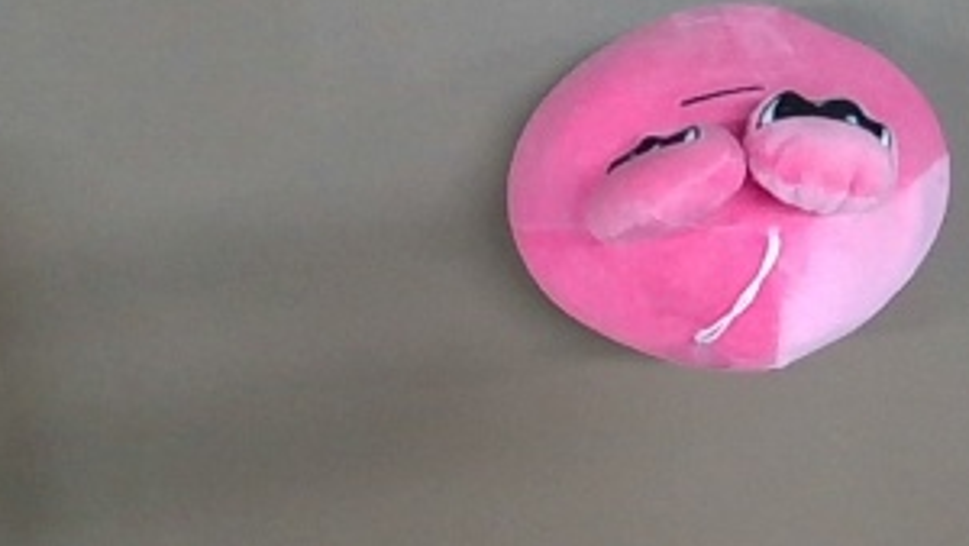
Query: Where would you grab the toy, its right or left side, to pull it out toward the nearest side edge of the image? Format: JSON
Result: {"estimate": "right"}
Query: Because of the toy, which side of the frame is the risky lane, left or right? Format: JSON
Result: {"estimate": "right"}
